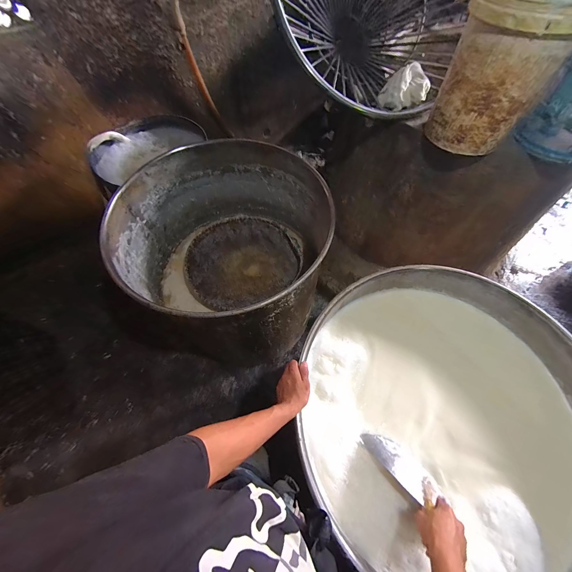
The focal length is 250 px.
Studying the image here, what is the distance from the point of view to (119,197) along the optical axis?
3.037 feet

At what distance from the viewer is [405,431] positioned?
0.681 metres

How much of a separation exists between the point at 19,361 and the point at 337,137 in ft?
6.379

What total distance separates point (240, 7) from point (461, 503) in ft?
8.447

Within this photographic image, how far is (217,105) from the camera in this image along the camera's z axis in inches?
73.98

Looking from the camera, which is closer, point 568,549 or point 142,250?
point 568,549

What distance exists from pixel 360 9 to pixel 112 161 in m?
1.472

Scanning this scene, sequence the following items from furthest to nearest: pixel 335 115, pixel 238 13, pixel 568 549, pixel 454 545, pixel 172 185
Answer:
pixel 335 115
pixel 238 13
pixel 172 185
pixel 568 549
pixel 454 545

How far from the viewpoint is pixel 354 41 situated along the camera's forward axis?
1.304 meters

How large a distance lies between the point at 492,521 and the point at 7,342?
1816mm

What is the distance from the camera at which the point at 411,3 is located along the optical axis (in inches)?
47.15

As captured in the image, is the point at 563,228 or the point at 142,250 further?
the point at 563,228

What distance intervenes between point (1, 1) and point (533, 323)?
2.652 metres

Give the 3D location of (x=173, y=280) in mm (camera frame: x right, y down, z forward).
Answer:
(-553, -29, 1248)

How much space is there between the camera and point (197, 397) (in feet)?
4.349

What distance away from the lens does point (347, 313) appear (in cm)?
82.9

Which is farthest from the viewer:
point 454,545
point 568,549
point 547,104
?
point 547,104

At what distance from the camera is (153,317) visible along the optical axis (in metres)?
1.490

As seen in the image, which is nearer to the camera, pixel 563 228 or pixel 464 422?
pixel 464 422

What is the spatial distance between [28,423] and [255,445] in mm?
1059

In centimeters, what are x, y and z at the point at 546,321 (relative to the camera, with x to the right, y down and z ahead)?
(72.9, 10.0, 71.2)

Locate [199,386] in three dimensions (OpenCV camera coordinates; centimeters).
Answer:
(-46.2, 53.3, 135.3)

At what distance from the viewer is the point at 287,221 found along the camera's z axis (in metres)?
1.394
